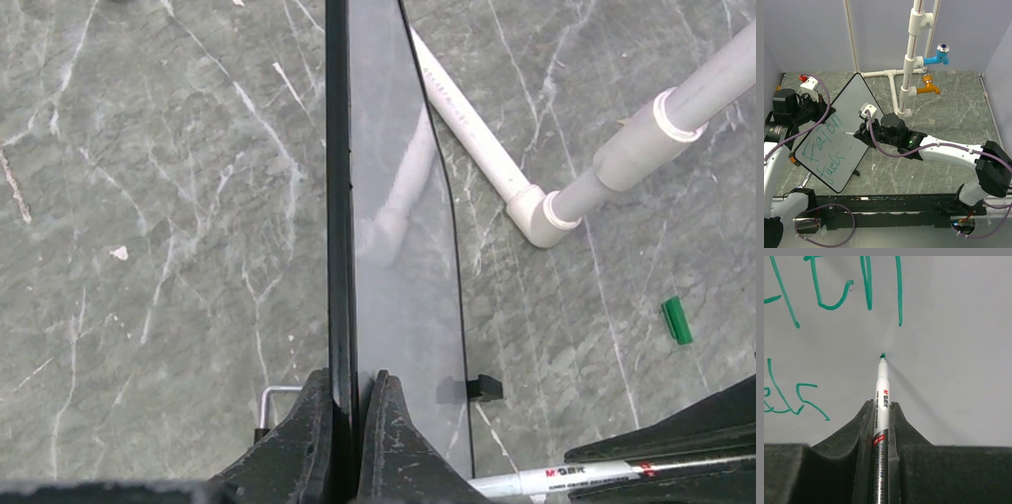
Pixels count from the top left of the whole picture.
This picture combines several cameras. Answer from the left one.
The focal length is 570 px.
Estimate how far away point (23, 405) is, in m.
0.37
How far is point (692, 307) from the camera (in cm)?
50.2
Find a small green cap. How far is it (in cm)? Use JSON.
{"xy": [677, 319], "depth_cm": 48.5}
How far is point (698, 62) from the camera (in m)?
0.59
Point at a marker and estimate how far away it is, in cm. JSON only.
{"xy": [578, 477], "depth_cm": 22.0}
